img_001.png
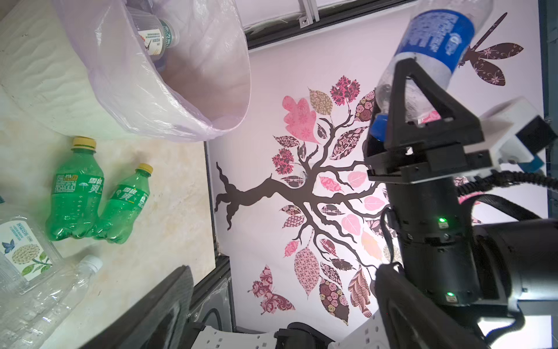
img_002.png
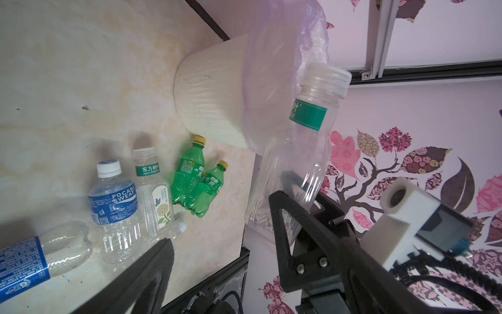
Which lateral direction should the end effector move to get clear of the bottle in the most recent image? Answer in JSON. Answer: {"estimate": "right"}
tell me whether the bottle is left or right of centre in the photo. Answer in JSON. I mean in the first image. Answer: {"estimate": "left"}
